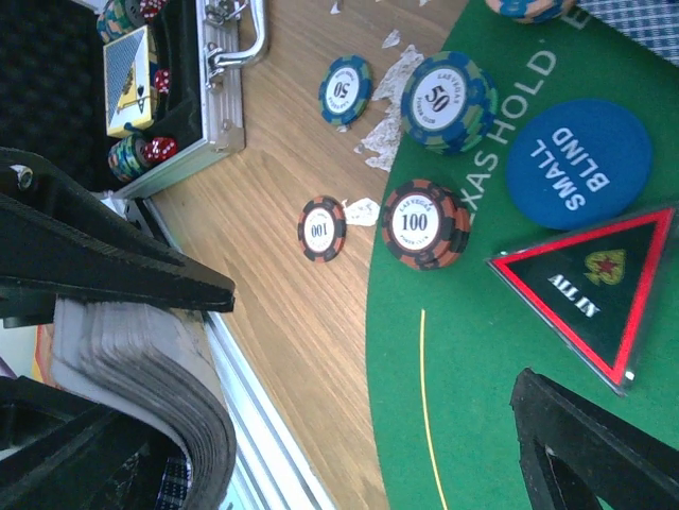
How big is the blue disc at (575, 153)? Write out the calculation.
Real size ≈ 4.6 cm
Edges: (560, 104), (597, 221)
Size in the image = √((597 - 560)² + (221 - 104)²) = 123 px
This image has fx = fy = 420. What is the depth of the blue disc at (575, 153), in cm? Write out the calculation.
Depth = focal length · real size / size in the image = 420 · 4.6 / 123 = 15.7 cm
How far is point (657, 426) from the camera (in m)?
0.14
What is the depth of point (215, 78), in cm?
29.4
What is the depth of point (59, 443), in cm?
6.4
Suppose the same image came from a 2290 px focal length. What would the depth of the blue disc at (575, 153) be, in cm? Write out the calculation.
Depth = focal length · real size / size in the image = 2290 · 4.6 / 123 = 85.6 cm
